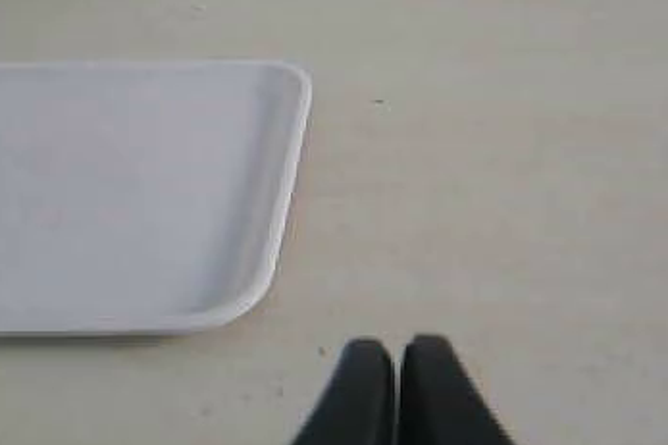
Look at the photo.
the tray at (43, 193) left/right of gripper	Left.
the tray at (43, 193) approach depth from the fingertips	30 cm.
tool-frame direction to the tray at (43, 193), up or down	Down.
